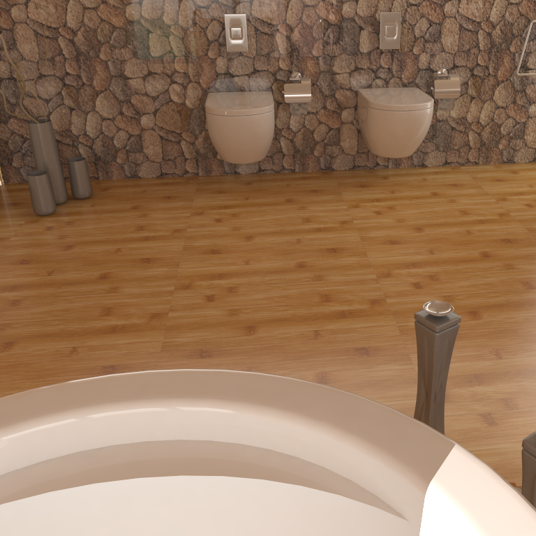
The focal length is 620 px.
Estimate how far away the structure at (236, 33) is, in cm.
348.1
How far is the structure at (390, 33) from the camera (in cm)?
357.6
